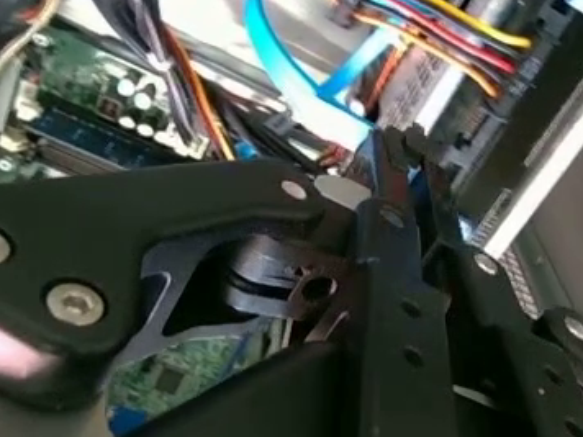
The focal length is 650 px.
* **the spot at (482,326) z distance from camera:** 4.0 inches
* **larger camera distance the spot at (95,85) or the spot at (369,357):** The spot at (95,85)
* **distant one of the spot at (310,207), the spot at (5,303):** The spot at (310,207)
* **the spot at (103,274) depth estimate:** 3.1 inches
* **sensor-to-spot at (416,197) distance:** 5.6 inches
